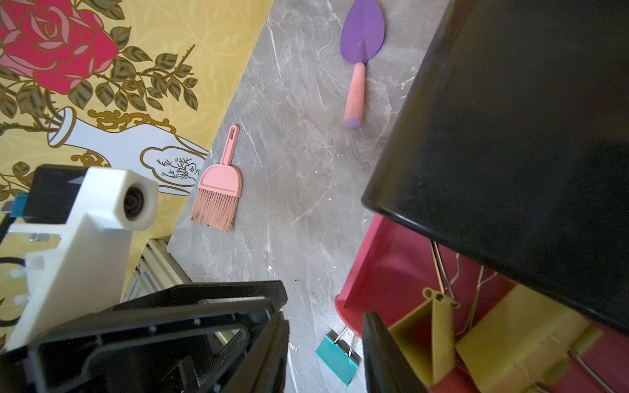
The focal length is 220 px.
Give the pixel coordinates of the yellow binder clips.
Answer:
(517, 341)

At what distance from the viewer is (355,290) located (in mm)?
138

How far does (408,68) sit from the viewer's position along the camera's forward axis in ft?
1.018

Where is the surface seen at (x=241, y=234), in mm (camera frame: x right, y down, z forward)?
(-141, 62, 392)

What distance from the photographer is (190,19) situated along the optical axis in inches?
16.93

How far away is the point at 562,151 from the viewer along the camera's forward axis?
0.081 meters

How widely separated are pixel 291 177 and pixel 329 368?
256 mm

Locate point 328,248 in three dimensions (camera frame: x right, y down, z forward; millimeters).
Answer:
(11, 67, 313)

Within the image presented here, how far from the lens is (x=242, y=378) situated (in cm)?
6.1

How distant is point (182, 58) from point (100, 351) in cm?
51.6

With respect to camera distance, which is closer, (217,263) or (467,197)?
(467,197)

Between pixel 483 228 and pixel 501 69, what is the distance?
6.5cm

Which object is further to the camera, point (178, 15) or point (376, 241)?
point (178, 15)

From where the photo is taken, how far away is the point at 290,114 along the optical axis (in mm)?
394

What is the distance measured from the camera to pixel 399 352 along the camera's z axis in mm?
70

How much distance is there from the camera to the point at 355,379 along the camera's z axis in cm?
26.7

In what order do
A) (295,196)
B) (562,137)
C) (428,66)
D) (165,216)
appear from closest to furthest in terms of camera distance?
(562,137) < (428,66) < (295,196) < (165,216)

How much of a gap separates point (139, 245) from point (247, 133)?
0.360m
